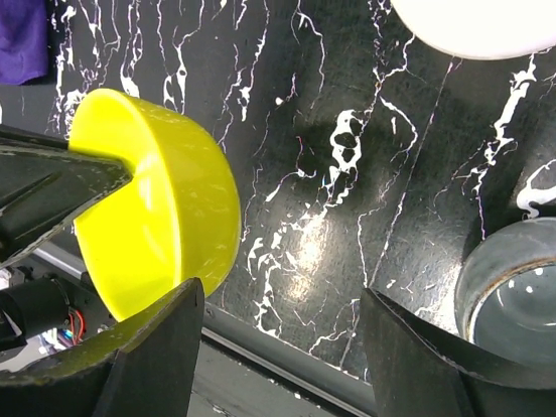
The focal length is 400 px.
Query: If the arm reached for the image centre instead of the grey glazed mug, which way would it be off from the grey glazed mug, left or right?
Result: left
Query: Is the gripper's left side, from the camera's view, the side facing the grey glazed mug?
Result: no
